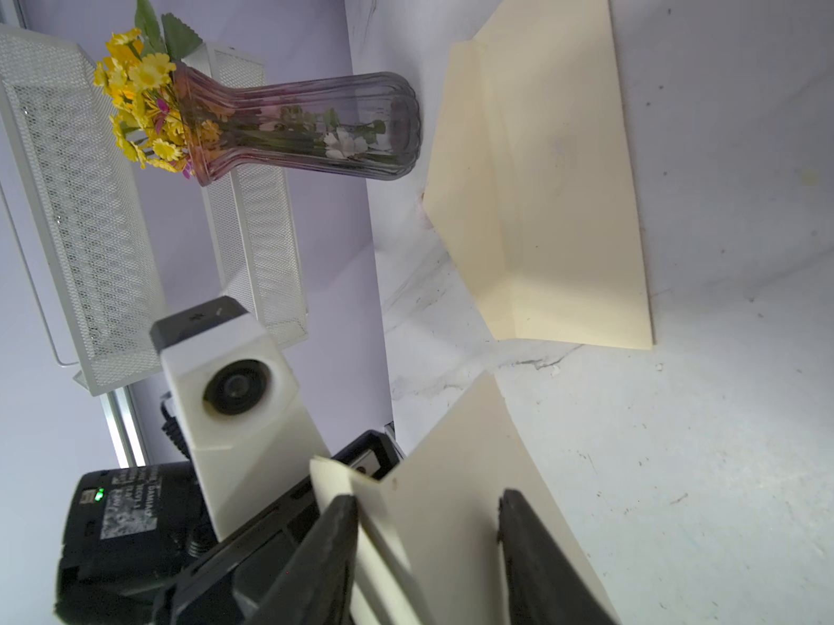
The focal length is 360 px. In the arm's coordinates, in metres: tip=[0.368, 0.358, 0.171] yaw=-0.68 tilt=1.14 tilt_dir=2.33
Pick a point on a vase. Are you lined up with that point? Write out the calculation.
Vase: at (307, 125)
Going straight down, the gripper lands at: (523, 471)
Gap right in the image ≈ -0.331 m
Gap up in the image ≈ 0.118 m
Image right, in the arm's axes = (cos(yaw), sin(yaw)) = (cos(-0.68), sin(-0.68)) = (0.778, -0.629)
Image up, in the arm's axes = (-sin(yaw), cos(yaw)) = (0.629, 0.778)
Move = gap right · image right + gap up · image up = -0.331 · (0.778, -0.629) + 0.118 · (0.629, 0.778) = (-0.183, 0.300) m
New position = tip + move = (0.368, 0.358) + (-0.183, 0.300) = (0.185, 0.658) m
Distance to move = √((-0.183)² + 0.300²) = 0.351 m
Lined up (within 0.02 m)? 0.351 ≥ 0.02, so no
